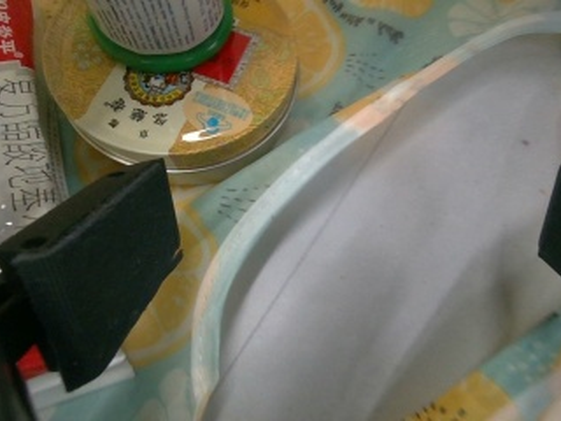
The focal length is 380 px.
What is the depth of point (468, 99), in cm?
15.0
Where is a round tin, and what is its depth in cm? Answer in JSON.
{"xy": [197, 118], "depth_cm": 10.5}
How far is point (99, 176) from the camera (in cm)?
10.9
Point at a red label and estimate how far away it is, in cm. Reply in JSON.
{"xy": [220, 67], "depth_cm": 11.1}
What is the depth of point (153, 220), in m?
0.07
